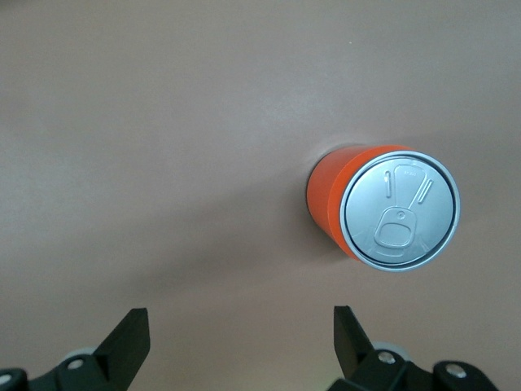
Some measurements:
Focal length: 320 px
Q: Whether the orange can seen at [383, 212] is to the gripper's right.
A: yes
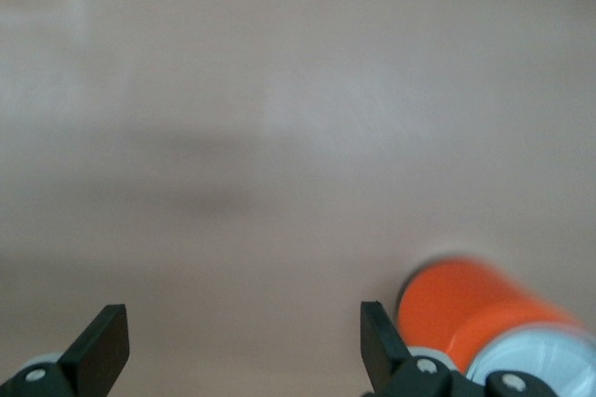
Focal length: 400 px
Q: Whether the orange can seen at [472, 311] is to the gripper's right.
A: yes
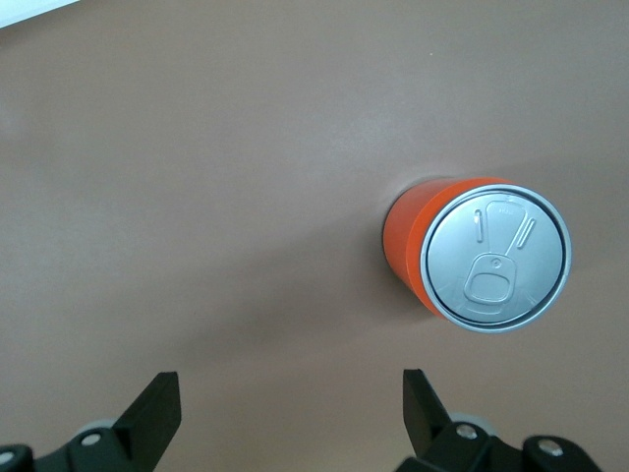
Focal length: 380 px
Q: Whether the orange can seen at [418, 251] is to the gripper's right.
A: yes
